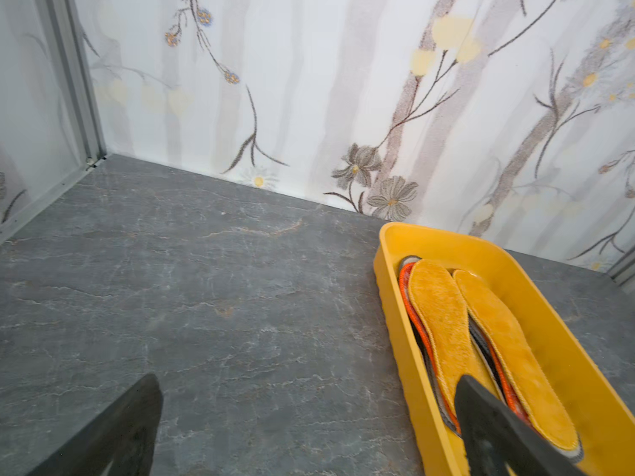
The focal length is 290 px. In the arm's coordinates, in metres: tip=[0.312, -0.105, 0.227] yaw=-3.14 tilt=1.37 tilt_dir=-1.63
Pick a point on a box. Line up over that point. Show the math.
Box: pixel (395, 314)
Spot straight below the gripper: below the picture
Offset right in the picture ≈ 0.147 m
Offset up in the picture ≈ 0.163 m
Picture right, in the arm's axes = (cos(yaw), sin(yaw)) = (cos(-3.14), sin(-3.14)) = (-1.000, -0.002)
Picture up, in the arm's axes = (-sin(yaw), cos(yaw)) = (0.002, -1.000)
Move = offset right * picture right + offset up * picture up = 0.147 * (-1.000, -0.002) + 0.163 * (0.002, -1.000) = (-0.147, -0.163) m
New position = tip + move = (0.312, -0.105) + (-0.147, -0.163) = (0.165, -0.268) m
Length of the move = sqrt((-0.147)^2 + (-0.163)^2) = 0.219 m
Already lined up (within 0.02 m)? 0.219 >= 0.02, so no
